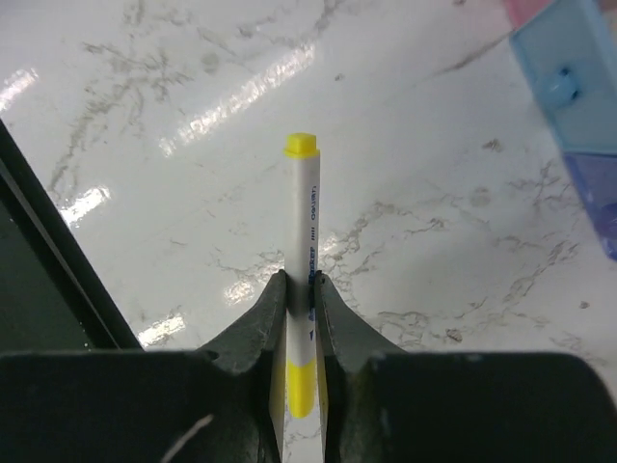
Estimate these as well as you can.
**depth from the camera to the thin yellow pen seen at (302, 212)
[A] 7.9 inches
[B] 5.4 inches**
B

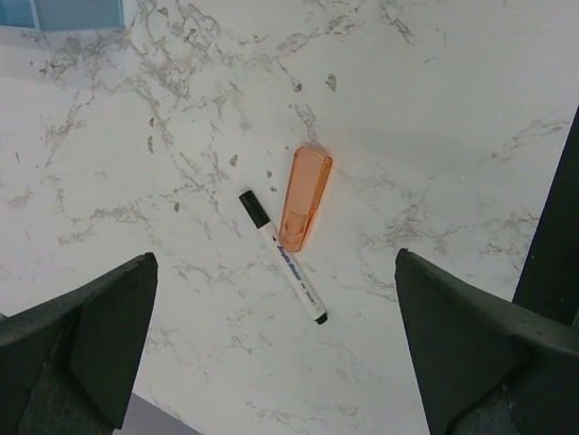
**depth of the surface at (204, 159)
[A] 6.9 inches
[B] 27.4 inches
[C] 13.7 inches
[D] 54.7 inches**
C

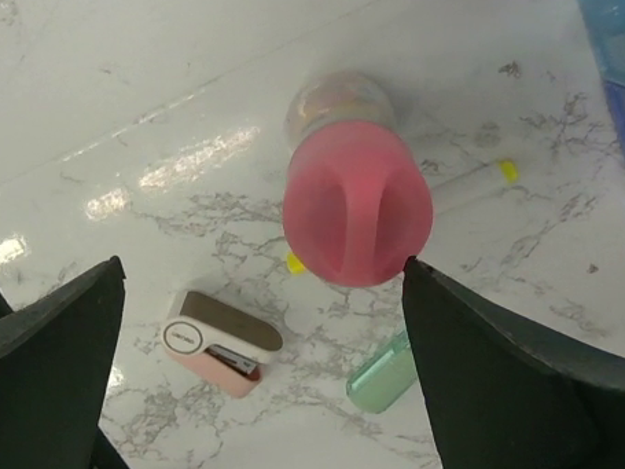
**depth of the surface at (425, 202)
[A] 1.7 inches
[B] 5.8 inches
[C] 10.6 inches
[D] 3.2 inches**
B

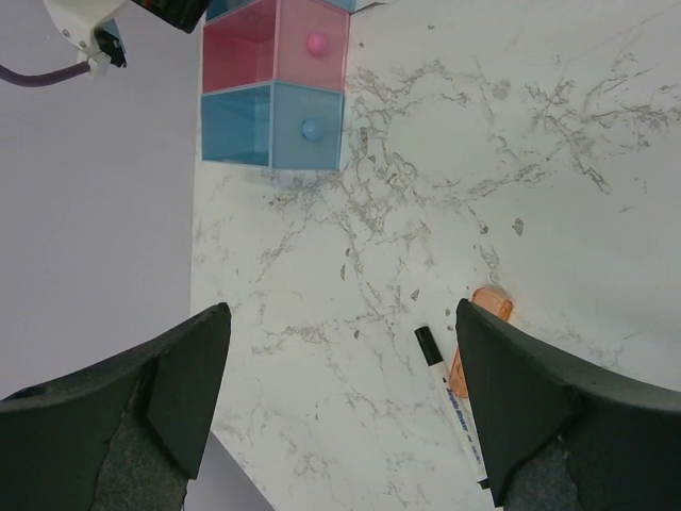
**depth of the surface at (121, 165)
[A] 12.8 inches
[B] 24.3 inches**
B

